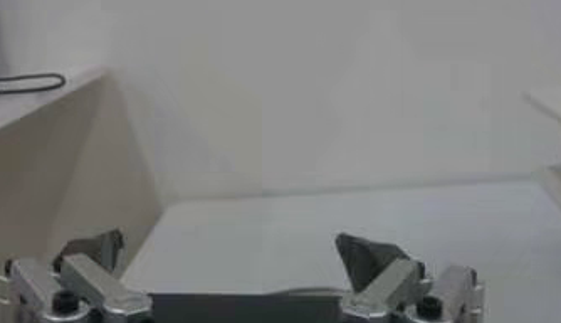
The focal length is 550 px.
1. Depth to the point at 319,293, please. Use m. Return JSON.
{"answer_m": 0.545}
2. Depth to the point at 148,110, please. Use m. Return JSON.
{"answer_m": 0.750}
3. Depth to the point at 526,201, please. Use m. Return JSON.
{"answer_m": 0.658}
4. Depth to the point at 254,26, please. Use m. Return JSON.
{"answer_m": 0.698}
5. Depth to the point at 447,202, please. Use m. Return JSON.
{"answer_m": 0.677}
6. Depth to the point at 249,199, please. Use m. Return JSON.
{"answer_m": 0.757}
